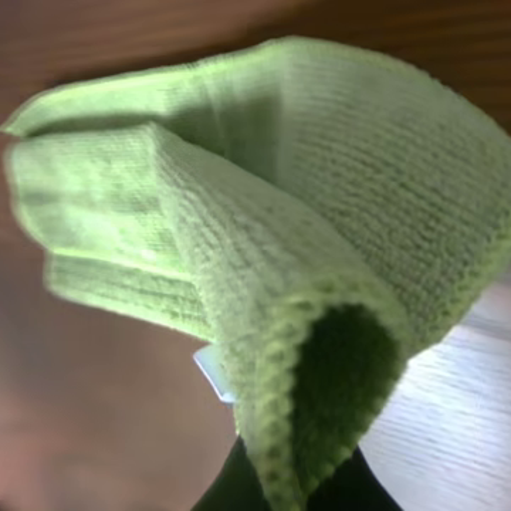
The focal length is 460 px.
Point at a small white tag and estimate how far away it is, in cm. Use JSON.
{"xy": [205, 356], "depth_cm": 25.5}
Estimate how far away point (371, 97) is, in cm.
14.7
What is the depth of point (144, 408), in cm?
30.8
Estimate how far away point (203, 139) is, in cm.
19.7
